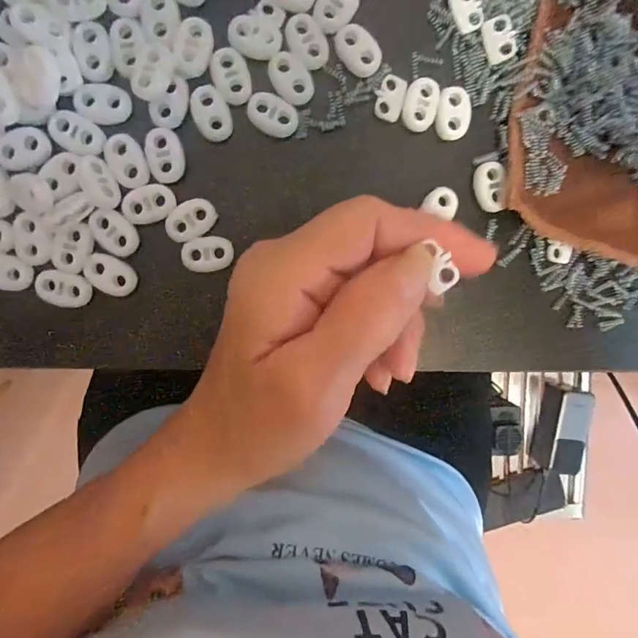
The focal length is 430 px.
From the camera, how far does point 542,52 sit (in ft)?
0.615

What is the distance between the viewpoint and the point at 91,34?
0.577 feet

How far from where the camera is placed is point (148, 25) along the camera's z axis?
0.177 meters

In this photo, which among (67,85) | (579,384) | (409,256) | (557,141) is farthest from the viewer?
(579,384)

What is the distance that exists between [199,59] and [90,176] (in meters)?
0.067

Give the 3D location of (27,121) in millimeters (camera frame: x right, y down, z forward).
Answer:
(-120, -81, 175)

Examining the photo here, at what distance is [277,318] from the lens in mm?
127

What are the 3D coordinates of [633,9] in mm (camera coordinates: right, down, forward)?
(143, -140, 194)

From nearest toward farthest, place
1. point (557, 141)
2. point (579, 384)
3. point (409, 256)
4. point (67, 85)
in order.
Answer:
1. point (409, 256)
2. point (67, 85)
3. point (557, 141)
4. point (579, 384)

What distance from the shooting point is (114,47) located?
0.176 meters

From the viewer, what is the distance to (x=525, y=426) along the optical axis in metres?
0.701

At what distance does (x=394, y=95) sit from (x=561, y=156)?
0.082 metres

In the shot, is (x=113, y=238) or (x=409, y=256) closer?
(x=409, y=256)

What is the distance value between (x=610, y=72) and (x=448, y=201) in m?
0.091

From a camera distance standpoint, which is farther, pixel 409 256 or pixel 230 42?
pixel 230 42

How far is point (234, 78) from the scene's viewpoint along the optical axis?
0.182 m

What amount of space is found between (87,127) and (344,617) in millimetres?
246

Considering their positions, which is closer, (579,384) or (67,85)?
(67,85)

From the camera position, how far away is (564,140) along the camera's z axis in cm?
19.6

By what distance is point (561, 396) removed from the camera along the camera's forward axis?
2.119 feet

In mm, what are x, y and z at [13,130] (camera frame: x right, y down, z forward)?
(-126, -77, 175)

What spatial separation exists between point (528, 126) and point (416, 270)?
11.1 cm

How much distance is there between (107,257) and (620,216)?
0.238 metres
